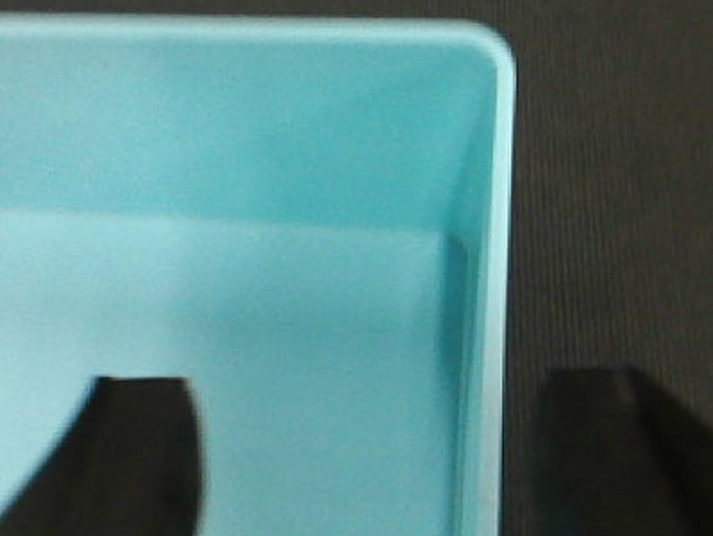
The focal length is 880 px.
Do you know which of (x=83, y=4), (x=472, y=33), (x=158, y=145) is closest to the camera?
(x=472, y=33)

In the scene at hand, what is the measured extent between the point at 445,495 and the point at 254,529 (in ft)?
0.189

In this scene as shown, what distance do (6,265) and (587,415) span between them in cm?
25.4

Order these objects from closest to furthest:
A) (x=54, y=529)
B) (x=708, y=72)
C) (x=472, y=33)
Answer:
(x=54, y=529) → (x=472, y=33) → (x=708, y=72)

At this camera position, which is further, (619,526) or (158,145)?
(158,145)

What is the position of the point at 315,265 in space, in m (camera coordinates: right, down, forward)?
(-0.013, -0.001, 0.290)

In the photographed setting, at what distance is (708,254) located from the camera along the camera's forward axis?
28.6 centimetres

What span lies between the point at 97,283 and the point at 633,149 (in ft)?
0.627

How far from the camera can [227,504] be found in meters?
0.274

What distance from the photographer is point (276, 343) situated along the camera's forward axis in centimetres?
28.4

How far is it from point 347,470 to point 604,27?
0.190m

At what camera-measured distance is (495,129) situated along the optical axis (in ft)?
0.696

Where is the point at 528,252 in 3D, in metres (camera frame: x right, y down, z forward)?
(0.057, -0.005, 0.294)

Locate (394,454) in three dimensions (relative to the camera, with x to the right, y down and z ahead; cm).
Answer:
(1.1, 5.5, 26.7)

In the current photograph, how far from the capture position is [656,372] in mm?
273

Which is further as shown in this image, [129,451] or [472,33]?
[472,33]

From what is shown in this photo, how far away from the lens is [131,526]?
0.083 meters

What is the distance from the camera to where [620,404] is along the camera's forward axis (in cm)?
9.9

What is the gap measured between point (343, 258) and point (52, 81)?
106mm

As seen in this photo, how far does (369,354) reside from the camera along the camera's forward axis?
0.275 metres

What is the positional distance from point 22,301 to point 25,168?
0.048 meters

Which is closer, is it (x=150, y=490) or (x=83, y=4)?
(x=150, y=490)

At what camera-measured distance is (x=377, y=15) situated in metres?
0.335
